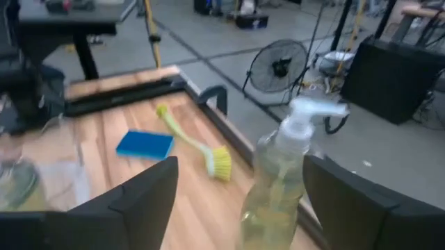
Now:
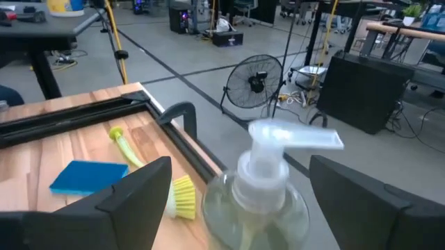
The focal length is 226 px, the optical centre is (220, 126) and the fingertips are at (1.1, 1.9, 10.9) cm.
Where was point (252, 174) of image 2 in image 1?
[289, 130]
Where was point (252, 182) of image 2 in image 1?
[289, 134]
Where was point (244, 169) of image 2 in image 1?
[284, 127]
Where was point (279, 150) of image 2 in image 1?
[310, 116]
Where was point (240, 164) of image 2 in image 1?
[281, 125]
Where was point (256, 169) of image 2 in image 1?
[292, 127]
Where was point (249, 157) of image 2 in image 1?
[288, 121]
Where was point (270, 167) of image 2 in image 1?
[302, 127]
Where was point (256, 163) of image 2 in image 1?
[293, 124]
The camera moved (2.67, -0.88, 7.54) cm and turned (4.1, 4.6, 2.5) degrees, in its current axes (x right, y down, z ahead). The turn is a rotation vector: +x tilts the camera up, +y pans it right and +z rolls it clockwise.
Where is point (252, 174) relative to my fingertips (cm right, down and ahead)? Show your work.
In image 1: (289, 130)
Lens distortion: small
Without the rotation = (289, 130) rotated by (-4.1, -4.6, -2.5) degrees = (270, 143)
Shift in y = 143 - 174 = -31 px
Pixels from centre = 143 - 126 = 17 px
Depth = (focal length * move down - pixels from centre * move ahead) / shift = (226 * (-0.88) - 17 * 7.54) / (-31) = (-198.88 - 128.18) / (-31) = -327.06 / (-31) = 10.6 cm
Right of the camera = (x - centre x) * depth / focal length = (252 - 220) * 10.6 / 226 = 1.5 cm
Down from the camera = (y - centre y) * depth / focal length = (174 - 126) * 10.6 / 226 = 2.3 cm
From the fingertips = (right, down, depth) - fingertips = (1.5, 2.3, 10.6) - (1.1, 1.9, 10.9) = (0.4, 0.4, -0.3) cm
Would the fingertips close on that exact spot? yes
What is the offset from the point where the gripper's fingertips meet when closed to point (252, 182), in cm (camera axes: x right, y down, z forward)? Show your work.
In image 1: (289, 134)
Lens distortion: small
Without the rotation = (289, 134) rotated by (-4.1, -4.6, -2.5) degrees = (270, 147)
Shift in y = 147 - 182 = -35 px
Pixels from centre = 147 - 126 = 21 px
Depth = (focal length * move down - pixels from centre * move ahead) / shift = (226 * (-0.88) - 21 * 7.54) / (-35) = (-198.88 - 158.34) / (-35) = -357.22 / (-35) = 10.2 cm
Right of the camera = (x - centre x) * depth / focal length = (252 - 220) * 10.2 / 226 = 1.4 cm
Down from the camera = (y - centre y) * depth / focal length = (182 - 126) * 10.2 / 226 = 2.5 cm
From the fingertips = (right, down, depth) - fingertips = (1.4, 2.5, 10.2) - (1.1, 1.9, 10.9) = (0.3, 0.6, -0.7) cm
Would the fingertips close on that exact spot? yes
